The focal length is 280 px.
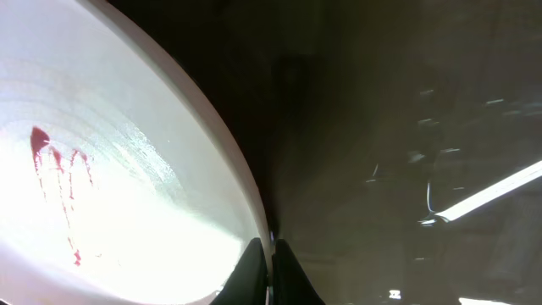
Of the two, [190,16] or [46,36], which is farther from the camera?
[46,36]

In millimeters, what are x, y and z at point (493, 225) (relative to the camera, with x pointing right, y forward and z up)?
(67, 81, -22)

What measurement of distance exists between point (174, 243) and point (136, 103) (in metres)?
0.066

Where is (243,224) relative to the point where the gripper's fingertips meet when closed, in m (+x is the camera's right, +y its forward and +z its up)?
(-0.010, 0.015, 0.005)

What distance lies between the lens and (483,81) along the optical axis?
6.4 cm

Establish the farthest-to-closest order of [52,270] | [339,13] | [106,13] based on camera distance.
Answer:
[52,270] → [106,13] → [339,13]

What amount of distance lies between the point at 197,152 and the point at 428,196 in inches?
3.07

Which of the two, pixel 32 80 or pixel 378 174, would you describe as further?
pixel 32 80

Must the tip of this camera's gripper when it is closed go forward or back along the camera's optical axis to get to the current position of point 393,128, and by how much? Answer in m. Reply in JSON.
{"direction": "back", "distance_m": 0.020}

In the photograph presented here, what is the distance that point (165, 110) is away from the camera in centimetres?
9.8

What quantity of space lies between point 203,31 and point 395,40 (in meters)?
0.049

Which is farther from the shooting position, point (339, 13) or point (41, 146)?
point (41, 146)

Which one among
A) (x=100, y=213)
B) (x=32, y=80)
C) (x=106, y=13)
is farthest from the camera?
(x=100, y=213)

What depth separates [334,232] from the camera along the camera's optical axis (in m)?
0.098

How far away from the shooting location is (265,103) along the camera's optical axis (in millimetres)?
81

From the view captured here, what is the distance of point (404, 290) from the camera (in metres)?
0.103

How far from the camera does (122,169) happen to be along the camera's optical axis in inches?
4.52

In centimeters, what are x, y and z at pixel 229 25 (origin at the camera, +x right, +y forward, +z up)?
(-1.0, 7.2, 3.3)

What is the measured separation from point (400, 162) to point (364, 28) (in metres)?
0.038

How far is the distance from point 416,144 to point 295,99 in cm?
3.5

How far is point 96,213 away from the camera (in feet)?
0.429

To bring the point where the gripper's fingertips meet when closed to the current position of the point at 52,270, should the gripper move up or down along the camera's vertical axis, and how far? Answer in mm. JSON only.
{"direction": "down", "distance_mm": 36}

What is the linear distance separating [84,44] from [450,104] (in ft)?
0.375

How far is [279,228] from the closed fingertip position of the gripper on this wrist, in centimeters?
1.4

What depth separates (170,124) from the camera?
0.100 m

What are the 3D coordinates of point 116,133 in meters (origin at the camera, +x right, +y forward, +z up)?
(-0.060, 0.108, 0.007)

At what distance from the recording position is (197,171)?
4.17 inches
